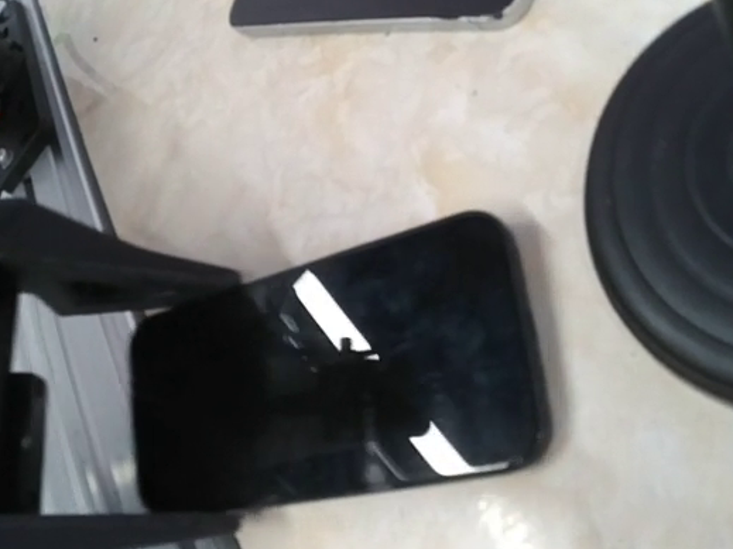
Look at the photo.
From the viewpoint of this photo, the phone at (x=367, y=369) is 20.4 cm away.
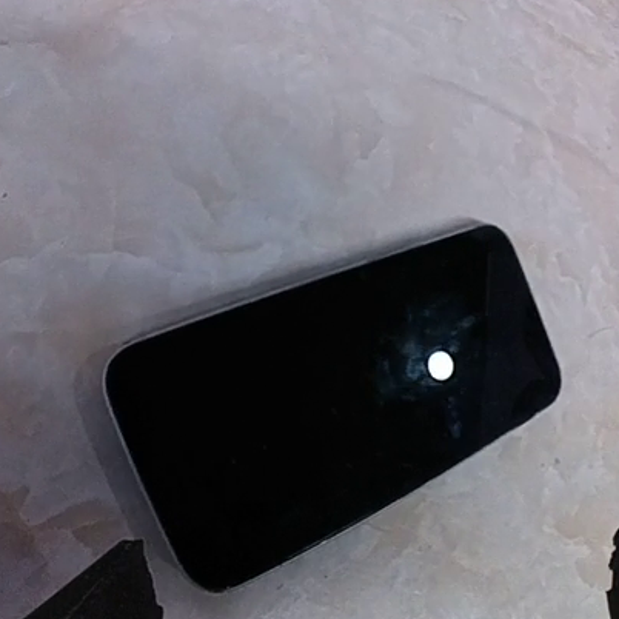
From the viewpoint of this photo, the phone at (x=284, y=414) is 14.5 cm away.
